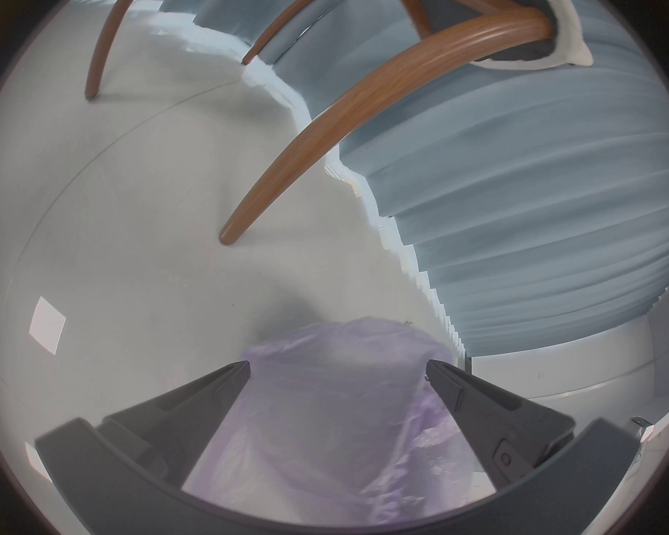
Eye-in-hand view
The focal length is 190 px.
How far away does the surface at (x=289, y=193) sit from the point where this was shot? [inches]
15.4 in
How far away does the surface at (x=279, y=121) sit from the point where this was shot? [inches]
16.1 in
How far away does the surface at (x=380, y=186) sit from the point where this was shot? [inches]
24.1 in
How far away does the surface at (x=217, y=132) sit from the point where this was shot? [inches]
10.8 in
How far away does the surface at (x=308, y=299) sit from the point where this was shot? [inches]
14.3 in
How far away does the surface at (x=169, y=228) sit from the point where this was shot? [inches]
8.0 in
